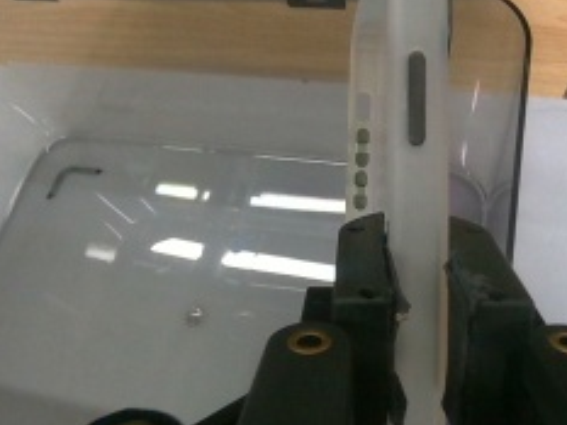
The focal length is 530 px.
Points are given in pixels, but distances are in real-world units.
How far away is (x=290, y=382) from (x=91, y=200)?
22.5cm

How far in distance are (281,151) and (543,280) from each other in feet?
0.426

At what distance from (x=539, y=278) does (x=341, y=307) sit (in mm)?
150

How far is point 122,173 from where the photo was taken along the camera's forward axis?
0.888ft

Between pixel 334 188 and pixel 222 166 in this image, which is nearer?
pixel 334 188

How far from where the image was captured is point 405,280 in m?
0.087

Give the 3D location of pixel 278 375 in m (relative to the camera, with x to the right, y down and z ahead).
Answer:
(0.000, 0.020, 0.066)

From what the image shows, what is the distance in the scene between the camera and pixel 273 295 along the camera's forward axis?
22.2 cm

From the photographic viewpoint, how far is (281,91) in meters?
0.269

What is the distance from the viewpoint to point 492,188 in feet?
0.701

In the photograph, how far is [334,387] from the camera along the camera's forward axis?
62 mm

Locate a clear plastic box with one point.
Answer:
[144,295]

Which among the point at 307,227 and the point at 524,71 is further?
the point at 307,227

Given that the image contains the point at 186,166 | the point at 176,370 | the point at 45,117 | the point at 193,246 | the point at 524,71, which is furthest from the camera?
the point at 45,117

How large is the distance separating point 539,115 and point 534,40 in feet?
0.221

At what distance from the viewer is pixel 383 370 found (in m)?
0.077

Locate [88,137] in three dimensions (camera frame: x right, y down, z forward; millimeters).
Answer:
(-98, -38, 287)

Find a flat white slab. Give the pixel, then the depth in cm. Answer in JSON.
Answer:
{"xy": [397, 125], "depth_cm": 8.8}

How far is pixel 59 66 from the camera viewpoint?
31.8 centimetres
